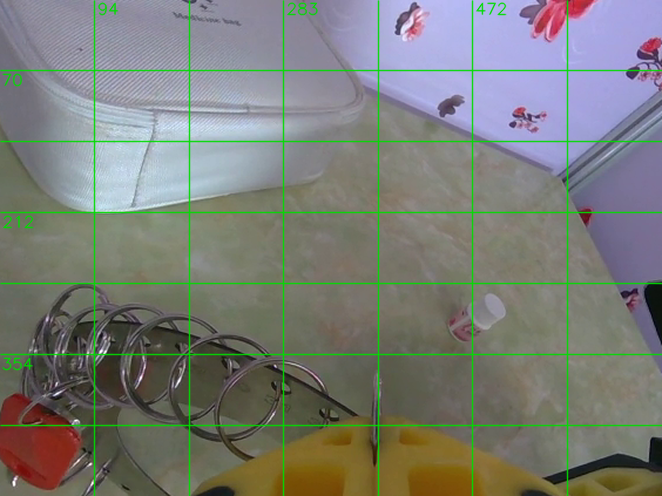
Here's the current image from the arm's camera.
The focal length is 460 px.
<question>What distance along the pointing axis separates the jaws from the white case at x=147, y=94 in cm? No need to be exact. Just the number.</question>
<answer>21</answer>
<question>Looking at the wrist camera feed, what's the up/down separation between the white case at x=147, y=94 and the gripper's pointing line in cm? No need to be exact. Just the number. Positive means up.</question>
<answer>3</answer>
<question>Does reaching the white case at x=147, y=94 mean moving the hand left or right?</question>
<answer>left</answer>
